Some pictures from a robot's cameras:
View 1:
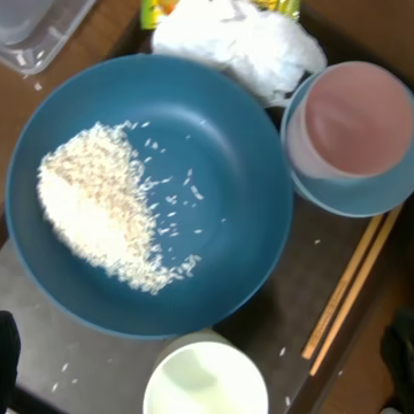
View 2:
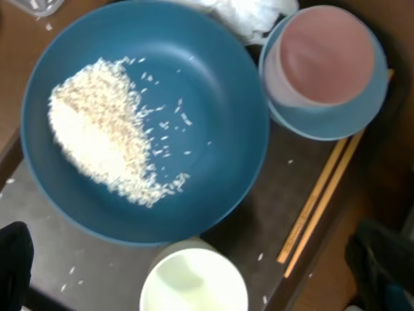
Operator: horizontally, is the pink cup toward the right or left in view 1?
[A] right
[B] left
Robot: A
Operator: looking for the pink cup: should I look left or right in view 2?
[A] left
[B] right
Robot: B
